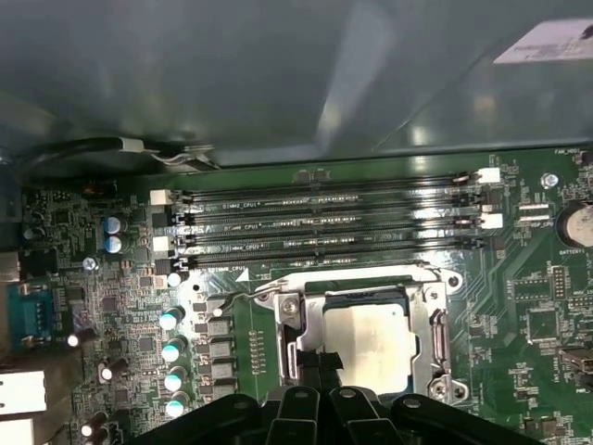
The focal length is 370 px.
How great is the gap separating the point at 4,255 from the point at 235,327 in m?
0.105

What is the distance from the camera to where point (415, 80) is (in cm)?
8.8

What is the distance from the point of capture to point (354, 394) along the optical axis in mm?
115

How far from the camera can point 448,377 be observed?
0.588 feet

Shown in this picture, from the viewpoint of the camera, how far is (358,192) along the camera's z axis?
0.591 feet

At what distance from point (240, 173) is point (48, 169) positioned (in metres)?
0.080

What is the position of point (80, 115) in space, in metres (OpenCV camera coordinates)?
(-0.062, -0.032, 0.103)

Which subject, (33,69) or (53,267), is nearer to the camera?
(33,69)

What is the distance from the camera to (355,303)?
0.176 meters

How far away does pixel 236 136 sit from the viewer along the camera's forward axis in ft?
0.468

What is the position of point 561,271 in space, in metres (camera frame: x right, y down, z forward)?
(0.136, 0.023, 0.185)

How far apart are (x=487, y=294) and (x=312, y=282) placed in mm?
89

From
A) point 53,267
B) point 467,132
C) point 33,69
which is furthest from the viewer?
point 53,267

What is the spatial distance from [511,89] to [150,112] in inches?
4.01

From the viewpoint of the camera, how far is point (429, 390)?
0.178 metres

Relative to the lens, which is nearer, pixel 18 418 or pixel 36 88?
pixel 36 88

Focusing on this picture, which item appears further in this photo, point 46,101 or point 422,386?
point 422,386

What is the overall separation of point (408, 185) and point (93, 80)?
141mm

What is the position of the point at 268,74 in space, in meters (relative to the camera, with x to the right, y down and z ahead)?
(-0.007, -0.035, 0.085)

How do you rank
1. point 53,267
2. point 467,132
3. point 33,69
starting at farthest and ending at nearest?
point 53,267
point 467,132
point 33,69

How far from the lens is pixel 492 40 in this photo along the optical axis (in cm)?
6.9

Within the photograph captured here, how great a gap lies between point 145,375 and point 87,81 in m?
0.147

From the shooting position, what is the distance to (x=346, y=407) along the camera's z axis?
0.106m
